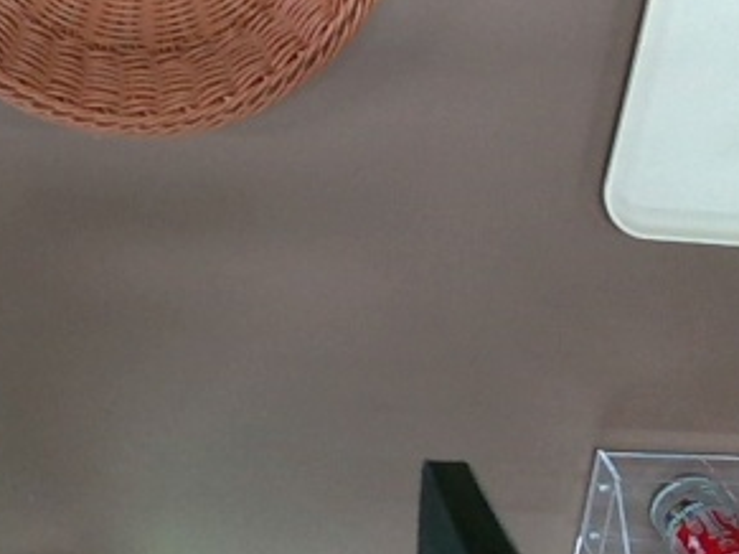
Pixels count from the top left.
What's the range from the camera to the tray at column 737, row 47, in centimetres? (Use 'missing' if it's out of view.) 62.4
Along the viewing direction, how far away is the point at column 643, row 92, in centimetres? 62.8
